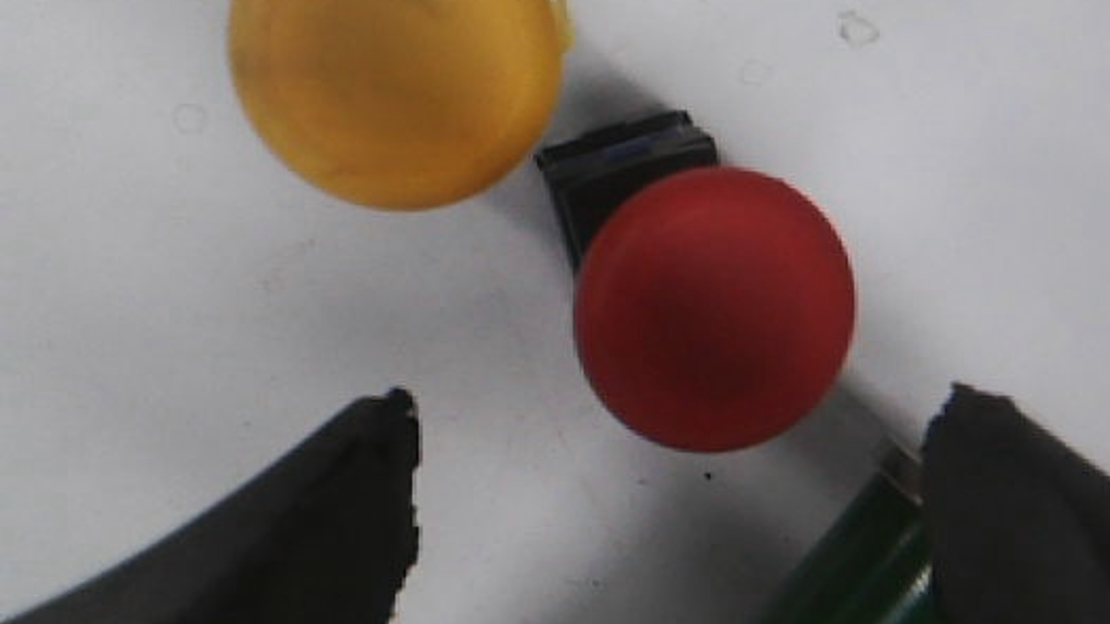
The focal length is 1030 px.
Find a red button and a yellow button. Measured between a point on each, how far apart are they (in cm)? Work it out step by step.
Red button: at (715, 288), depth ≈ 13.5 cm
Yellow button: at (402, 39), depth ≈ 12.3 cm
Difference across the image ≈ 4.8 cm
Depth difference = 13.5 - 12.3 = 1.2 cm
Total distance = sqrt(difference across the image^2 + depth difference^2) = sqrt(4.8^2 + 1.2^2) = 4.9 cm
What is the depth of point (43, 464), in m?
0.191
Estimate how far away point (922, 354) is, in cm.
22.9
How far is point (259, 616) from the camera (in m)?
0.082
